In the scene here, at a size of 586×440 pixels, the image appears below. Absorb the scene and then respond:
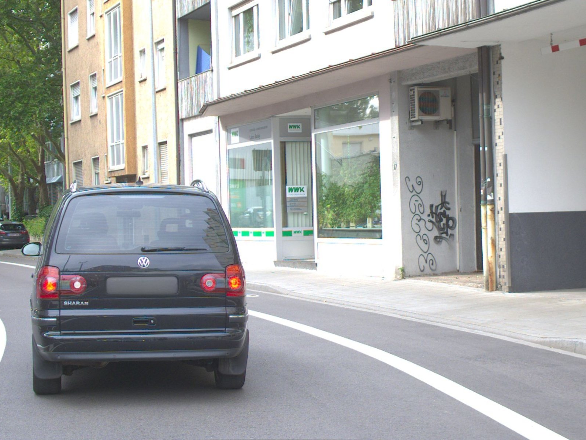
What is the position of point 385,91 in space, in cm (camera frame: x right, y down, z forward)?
(173, -238, 2344)

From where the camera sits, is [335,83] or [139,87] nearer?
[335,83]

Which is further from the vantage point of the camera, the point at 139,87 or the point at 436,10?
the point at 139,87

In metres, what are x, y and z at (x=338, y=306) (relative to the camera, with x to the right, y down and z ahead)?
(0.74, 1.39, 20.21)

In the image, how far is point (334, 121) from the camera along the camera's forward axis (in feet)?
85.1

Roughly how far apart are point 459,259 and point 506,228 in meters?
3.42

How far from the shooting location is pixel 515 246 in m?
19.2

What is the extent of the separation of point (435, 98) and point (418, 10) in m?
1.55

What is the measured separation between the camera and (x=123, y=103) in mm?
41386

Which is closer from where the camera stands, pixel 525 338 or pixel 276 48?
pixel 525 338

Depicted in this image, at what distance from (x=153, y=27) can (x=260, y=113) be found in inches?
395

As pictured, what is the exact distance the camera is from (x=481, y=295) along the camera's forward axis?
19.5 metres

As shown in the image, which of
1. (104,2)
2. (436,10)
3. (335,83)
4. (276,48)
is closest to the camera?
(436,10)

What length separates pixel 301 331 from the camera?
15.9 meters

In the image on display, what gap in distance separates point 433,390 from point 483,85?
1287 cm

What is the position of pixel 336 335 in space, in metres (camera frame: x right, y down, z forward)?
(0.53, 1.40, 15.34)

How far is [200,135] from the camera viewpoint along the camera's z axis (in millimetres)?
34655

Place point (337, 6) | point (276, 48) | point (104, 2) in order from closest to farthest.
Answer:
point (337, 6) < point (276, 48) < point (104, 2)

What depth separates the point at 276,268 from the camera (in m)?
29.2

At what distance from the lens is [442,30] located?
69.1 ft

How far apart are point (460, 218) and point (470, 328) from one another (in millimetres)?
7069

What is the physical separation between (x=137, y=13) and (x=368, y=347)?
89.6ft

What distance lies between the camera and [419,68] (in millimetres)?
21508
